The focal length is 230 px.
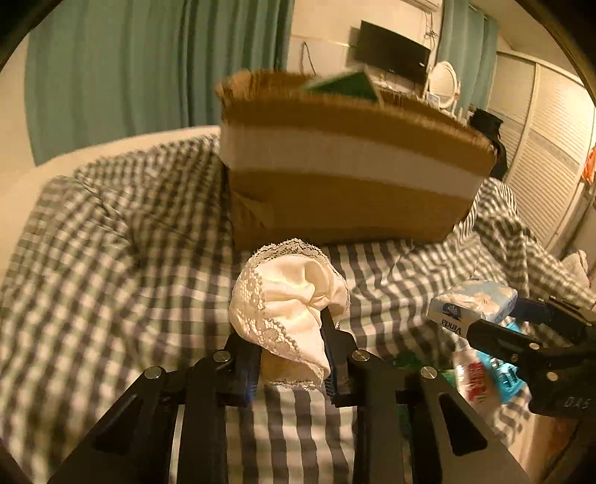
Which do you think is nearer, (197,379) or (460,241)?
(197,379)

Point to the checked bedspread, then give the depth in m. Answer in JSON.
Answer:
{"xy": [112, 283], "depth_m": 0.142}

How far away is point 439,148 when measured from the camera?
143 millimetres

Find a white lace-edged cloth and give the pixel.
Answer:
(287,298)

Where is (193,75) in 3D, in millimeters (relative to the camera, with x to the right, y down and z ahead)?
(-821, -1543, 1388)

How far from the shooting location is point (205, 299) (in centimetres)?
16.8

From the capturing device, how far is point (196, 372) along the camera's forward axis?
0.219 feet

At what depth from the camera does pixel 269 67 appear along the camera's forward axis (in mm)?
1451

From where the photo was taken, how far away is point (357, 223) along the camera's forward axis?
7.82 inches

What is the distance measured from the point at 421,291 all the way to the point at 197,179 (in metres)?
0.302

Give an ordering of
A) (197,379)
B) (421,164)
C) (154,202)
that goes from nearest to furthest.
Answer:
(197,379), (421,164), (154,202)

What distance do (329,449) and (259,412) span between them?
0.053 meters

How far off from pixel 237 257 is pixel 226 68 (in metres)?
2.044

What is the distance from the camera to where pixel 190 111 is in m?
1.631

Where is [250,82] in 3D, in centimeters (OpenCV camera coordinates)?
(-5.5, -24.6, 25.5)

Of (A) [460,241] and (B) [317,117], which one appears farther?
(A) [460,241]

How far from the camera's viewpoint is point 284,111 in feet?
0.383

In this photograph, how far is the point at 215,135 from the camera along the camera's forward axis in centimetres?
38.8

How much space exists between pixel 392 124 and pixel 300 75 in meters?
0.232
